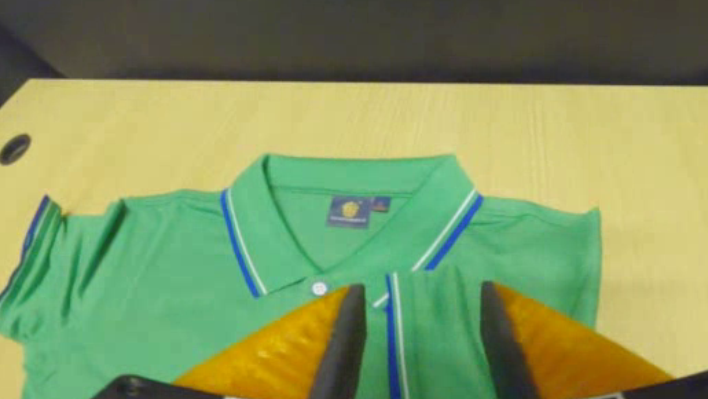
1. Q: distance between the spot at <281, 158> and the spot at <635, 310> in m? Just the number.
0.272
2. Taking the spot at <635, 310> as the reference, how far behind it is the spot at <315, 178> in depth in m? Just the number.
0.109
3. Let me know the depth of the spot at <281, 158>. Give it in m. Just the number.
0.337
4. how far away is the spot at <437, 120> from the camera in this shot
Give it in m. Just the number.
0.352
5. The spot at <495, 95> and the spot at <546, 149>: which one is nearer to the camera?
spot at <546, 149>
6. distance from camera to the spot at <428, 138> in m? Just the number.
0.340
